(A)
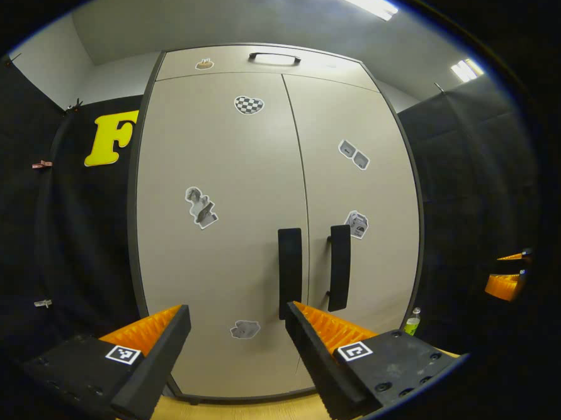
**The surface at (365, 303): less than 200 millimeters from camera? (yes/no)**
No.

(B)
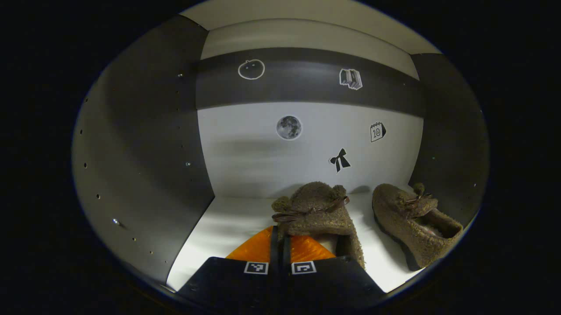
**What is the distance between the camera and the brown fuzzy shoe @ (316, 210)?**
129 millimeters.

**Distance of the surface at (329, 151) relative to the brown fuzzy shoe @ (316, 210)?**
134 millimeters.

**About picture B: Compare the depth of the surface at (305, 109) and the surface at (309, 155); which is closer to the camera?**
The surface at (305, 109).

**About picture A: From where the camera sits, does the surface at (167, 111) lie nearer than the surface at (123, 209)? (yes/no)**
Yes.

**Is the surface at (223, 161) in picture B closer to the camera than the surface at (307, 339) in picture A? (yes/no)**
No.

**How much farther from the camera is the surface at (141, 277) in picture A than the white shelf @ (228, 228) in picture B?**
36 millimeters.

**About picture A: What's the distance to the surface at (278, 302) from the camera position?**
274 millimeters.

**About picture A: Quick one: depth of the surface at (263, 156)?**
295 millimeters.

